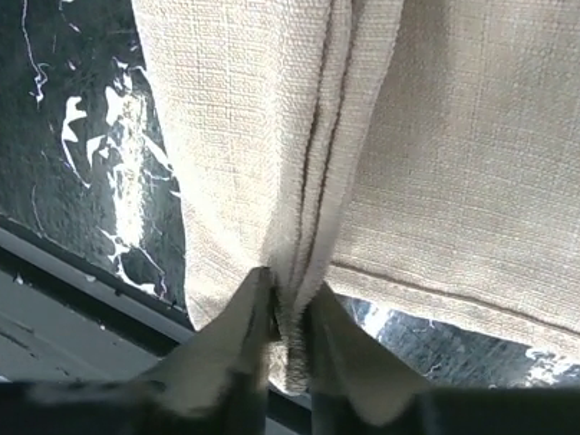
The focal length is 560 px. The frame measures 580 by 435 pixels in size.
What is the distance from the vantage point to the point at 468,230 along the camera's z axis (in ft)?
0.491

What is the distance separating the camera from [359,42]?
110 mm

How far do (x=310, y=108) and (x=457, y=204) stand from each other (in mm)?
54

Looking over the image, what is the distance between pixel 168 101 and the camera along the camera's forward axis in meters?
0.152

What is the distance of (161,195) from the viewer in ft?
0.653

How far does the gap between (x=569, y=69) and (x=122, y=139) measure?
0.136 meters

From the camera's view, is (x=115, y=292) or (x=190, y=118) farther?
(x=115, y=292)

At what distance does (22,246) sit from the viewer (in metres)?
0.269

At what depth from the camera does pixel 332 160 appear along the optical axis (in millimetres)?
119

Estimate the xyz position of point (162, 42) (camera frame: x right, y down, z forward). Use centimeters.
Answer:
(-3.2, -4.5, 14.3)

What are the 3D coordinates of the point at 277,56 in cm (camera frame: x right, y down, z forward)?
(-0.2, -3.2, 11.3)

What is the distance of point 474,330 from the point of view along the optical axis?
0.170 meters

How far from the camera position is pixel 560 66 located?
116 mm

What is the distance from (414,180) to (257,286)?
1.96 inches

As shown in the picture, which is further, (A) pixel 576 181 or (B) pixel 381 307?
(B) pixel 381 307

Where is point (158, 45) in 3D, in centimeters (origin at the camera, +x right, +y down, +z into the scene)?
(-3.4, -4.4, 14.4)

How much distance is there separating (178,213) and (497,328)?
0.368 feet

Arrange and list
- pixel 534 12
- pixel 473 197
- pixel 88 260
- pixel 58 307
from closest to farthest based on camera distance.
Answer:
1. pixel 534 12
2. pixel 473 197
3. pixel 88 260
4. pixel 58 307

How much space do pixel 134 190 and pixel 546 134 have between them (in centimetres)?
13.8

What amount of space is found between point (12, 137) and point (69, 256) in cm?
6.2

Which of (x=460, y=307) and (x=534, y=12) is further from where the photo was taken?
(x=460, y=307)

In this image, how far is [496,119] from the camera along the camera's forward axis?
0.127 metres

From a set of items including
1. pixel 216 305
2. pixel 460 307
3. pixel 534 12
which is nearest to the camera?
pixel 534 12
